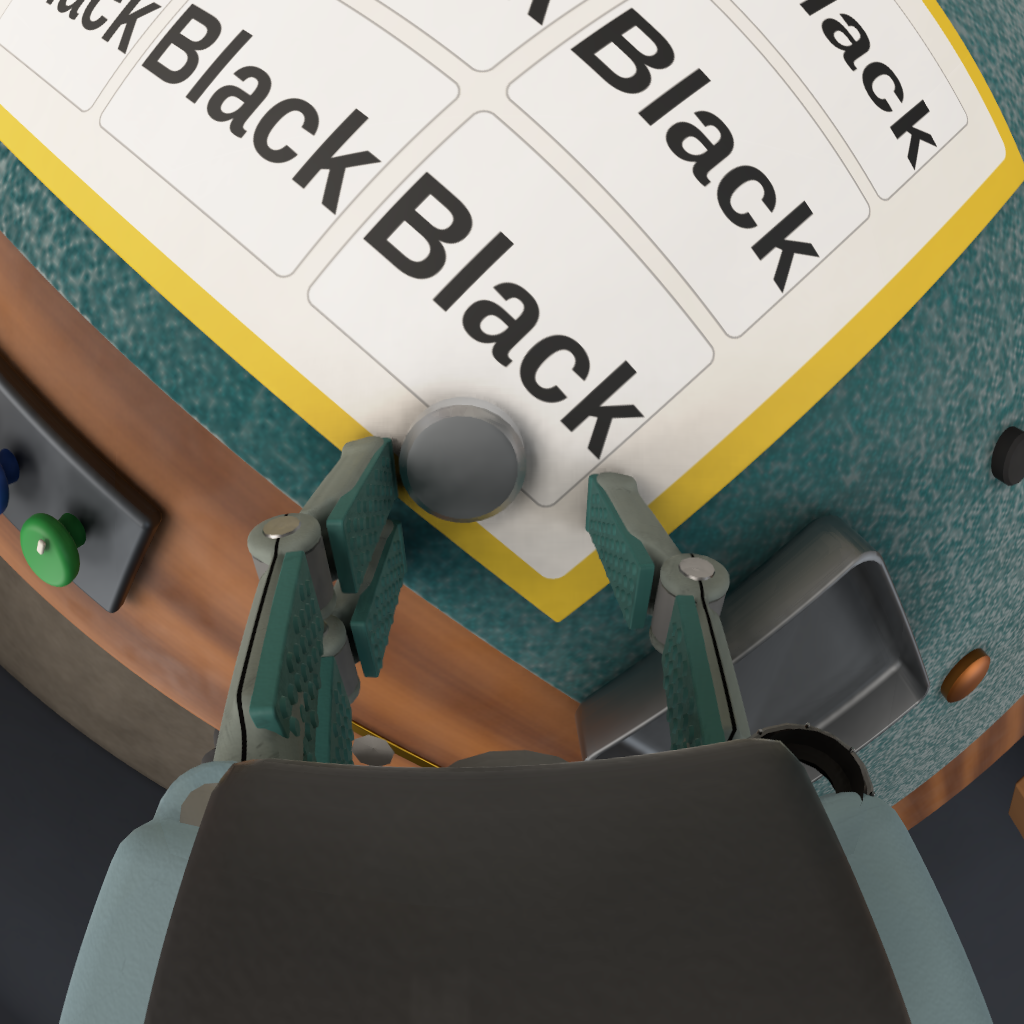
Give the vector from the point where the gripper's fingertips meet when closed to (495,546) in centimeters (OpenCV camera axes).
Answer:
(-0.1, 0.5, 2.2)

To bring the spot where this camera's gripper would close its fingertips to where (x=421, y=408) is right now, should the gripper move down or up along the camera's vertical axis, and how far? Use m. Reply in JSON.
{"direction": "up", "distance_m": 0.034}

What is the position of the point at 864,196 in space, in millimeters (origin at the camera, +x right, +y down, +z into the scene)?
(106, -95, 105)

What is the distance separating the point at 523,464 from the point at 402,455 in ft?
0.105

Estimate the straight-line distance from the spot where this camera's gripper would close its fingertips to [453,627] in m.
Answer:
0.060

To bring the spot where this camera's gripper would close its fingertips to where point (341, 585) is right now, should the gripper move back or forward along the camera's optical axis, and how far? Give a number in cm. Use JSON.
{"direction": "back", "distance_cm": 3.1}

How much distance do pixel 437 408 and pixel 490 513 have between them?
0.105ft

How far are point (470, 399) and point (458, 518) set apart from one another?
32 millimetres

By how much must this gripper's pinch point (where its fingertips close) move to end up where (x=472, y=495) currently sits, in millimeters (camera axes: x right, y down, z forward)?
(-6, -10, 2)

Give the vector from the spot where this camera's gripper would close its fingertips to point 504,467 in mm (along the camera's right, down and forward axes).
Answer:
(3, -17, -1)

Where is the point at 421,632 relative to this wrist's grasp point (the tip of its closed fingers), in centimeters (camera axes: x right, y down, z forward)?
(-2.8, 3.8, 4.6)

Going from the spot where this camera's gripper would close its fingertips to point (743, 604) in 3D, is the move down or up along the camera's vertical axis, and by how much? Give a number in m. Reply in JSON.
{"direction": "down", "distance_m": 0.026}

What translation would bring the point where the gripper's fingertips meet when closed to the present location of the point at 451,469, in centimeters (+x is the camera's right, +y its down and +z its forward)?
(-1.1, -1.7, -0.2)

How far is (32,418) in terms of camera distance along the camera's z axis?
11.8 cm

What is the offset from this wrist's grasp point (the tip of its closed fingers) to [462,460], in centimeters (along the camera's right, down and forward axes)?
(-0.8, -1.9, -0.3)

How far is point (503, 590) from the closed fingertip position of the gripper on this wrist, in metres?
0.039

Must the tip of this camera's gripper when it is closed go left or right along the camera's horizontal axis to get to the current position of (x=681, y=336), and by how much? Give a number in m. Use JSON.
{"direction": "right", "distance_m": 0.051}

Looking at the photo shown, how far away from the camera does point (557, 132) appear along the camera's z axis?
3.95 inches

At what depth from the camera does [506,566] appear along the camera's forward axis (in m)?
0.158

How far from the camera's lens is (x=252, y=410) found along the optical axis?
0.434ft
